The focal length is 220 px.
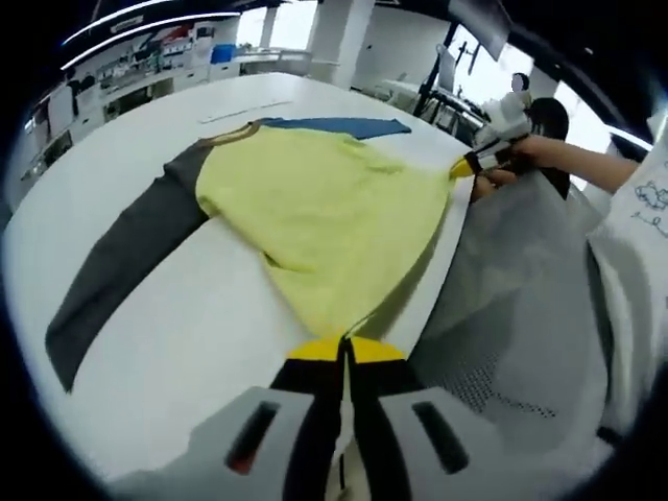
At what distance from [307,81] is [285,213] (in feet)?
3.106

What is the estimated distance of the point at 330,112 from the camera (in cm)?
54.1

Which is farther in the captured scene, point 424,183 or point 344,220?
point 424,183

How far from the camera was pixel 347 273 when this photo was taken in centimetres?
21.5

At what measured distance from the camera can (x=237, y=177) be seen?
0.268 m

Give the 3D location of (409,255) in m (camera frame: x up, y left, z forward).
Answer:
(-0.012, -0.076, 0.247)

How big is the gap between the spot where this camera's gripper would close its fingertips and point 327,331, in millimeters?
52

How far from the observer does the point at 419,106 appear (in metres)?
0.932

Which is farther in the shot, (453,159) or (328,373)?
(453,159)

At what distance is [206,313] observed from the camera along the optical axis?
0.522ft

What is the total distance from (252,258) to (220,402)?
140 millimetres

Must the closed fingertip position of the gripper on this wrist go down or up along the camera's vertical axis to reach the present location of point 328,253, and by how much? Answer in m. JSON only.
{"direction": "up", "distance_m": 0.041}

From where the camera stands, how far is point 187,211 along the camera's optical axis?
216mm

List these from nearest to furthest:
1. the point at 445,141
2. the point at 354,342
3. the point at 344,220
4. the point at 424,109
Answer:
1. the point at 354,342
2. the point at 344,220
3. the point at 445,141
4. the point at 424,109

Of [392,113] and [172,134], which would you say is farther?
[392,113]

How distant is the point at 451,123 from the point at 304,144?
2.205m

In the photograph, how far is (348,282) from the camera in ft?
0.686

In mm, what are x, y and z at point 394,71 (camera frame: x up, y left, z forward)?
(3832, -1121, 3675)

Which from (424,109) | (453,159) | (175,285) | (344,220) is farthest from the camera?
(424,109)

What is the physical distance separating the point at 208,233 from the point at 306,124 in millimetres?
354

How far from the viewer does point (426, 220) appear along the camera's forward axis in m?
0.294

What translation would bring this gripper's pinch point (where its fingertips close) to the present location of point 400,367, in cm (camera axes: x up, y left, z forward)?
(0.0, -2.6, -4.6)

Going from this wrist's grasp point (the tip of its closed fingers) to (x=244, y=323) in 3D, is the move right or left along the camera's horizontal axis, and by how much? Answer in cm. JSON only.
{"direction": "left", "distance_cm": 8.1}

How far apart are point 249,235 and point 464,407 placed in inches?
8.81

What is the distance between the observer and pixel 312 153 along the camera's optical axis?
34.9 centimetres

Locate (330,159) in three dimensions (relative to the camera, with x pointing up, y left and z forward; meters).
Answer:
(0.142, 0.022, 0.349)

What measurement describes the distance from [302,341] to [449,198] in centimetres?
35.4
